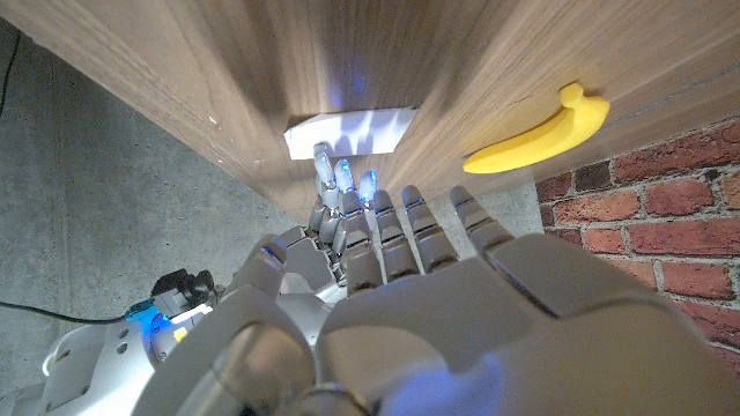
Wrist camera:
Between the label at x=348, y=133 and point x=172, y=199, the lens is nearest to the label at x=348, y=133.
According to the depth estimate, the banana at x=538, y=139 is 27.6 centimeters from the camera.
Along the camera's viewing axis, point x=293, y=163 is 28.1 centimeters out.
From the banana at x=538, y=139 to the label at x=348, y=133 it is 20.6 centimeters.
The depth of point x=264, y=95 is 15.9 centimeters.
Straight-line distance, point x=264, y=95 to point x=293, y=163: 12.4 centimeters.
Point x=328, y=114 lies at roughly 19.4 centimeters from the camera.
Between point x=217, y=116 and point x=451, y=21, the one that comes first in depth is point x=451, y=21.
